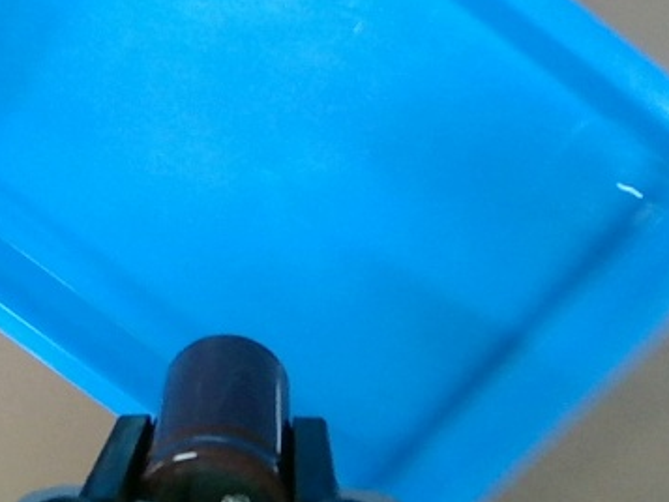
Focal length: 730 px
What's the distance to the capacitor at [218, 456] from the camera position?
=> Somewhere near 12.7 centimeters.
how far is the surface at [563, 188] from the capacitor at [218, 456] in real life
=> Around 23.9 centimeters, point to point.
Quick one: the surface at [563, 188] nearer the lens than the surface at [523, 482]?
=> Yes
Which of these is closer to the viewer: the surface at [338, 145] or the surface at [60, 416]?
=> The surface at [338, 145] is closest.
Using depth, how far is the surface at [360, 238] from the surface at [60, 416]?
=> Roughly 18.9 centimeters in a straight line.
